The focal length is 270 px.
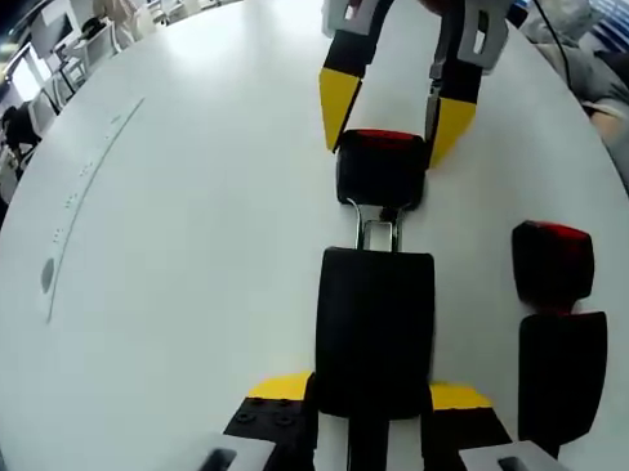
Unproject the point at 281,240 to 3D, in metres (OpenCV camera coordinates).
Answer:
(-0.019, 0.002, 0.154)

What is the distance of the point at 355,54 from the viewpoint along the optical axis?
11.9 cm

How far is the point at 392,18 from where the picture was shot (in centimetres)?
29.8

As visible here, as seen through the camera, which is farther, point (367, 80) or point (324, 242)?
point (367, 80)

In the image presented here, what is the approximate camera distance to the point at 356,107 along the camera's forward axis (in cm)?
19.6

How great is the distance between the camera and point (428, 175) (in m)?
0.160

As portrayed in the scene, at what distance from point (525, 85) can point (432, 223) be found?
240 millimetres

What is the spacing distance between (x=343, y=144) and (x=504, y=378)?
0.516 ft

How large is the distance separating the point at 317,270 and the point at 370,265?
39mm

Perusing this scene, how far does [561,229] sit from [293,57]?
0.945ft

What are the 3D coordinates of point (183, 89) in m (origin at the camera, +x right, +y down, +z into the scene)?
(-0.158, -0.166, 0.257)

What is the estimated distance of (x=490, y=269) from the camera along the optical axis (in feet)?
0.424

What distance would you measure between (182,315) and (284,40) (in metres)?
0.320

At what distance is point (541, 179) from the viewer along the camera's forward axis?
0.150m

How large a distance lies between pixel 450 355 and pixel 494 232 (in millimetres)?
79

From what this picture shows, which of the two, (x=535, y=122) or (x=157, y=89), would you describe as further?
(x=157, y=89)

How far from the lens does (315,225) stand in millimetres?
155

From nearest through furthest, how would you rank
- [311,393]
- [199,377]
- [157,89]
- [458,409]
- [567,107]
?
1. [458,409]
2. [311,393]
3. [199,377]
4. [567,107]
5. [157,89]

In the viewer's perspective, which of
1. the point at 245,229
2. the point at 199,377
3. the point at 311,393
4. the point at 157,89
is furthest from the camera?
the point at 157,89

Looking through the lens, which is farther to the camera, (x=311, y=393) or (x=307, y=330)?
(x=307, y=330)

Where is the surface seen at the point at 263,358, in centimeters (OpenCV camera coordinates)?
(-2.8, 6.1, 12.7)

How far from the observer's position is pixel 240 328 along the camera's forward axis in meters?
0.135

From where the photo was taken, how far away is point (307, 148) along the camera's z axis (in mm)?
182
